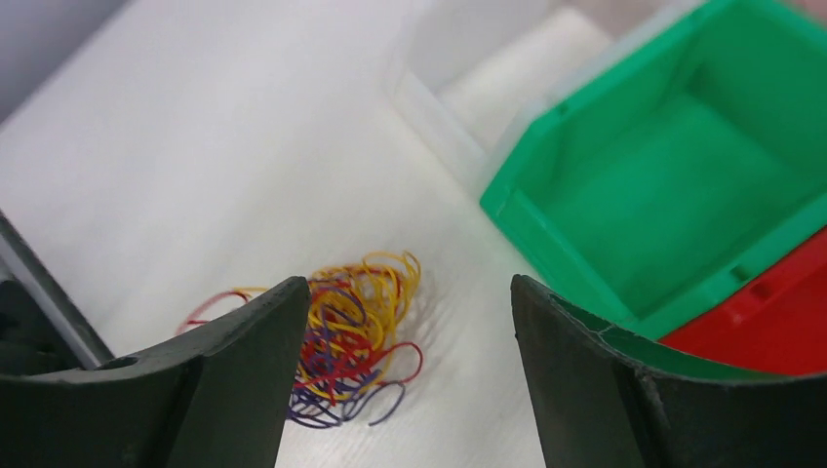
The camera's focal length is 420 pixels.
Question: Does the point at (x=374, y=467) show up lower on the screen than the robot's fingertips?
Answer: yes

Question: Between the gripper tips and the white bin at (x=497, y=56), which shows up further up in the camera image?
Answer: the white bin at (x=497, y=56)

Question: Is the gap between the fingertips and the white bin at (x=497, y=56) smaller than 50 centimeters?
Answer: yes

